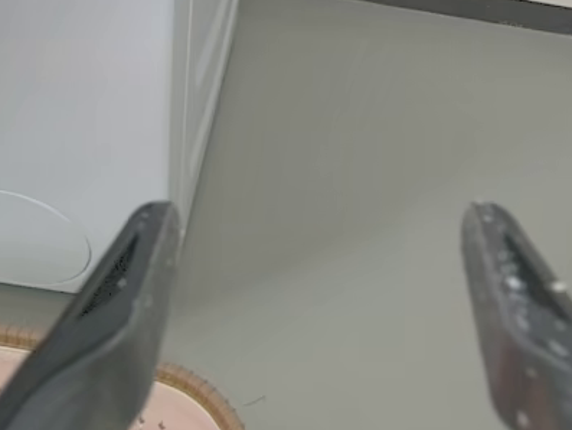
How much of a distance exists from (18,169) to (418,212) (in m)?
0.407

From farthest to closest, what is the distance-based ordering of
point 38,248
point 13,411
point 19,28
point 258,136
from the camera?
1. point 258,136
2. point 38,248
3. point 19,28
4. point 13,411

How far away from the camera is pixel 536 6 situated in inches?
39.97

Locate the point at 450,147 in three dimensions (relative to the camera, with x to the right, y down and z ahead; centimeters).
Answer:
(19.0, -7.8, 81.8)

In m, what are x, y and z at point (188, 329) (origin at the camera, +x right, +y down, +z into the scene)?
(-0.082, 0.095, 0.604)

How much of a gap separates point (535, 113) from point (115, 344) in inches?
34.54

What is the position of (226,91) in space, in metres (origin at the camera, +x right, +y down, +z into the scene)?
(-0.071, -0.148, 0.849)

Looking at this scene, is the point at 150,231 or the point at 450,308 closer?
the point at 150,231

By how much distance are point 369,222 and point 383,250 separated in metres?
0.038

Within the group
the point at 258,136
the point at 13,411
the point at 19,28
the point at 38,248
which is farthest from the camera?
the point at 258,136

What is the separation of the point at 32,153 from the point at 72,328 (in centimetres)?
41.0

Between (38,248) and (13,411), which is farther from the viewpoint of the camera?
(38,248)

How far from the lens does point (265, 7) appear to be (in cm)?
99.4

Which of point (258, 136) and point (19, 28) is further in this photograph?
point (258, 136)

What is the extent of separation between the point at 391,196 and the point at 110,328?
668mm

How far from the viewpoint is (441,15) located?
1.038 m

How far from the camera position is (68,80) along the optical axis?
428 mm

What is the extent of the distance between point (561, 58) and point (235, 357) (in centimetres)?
68.2

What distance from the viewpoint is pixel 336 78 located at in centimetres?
89.2

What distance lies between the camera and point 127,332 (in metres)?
0.096

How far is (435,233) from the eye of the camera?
2.358 feet

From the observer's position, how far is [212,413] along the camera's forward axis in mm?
404

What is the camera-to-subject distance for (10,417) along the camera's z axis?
0.083m
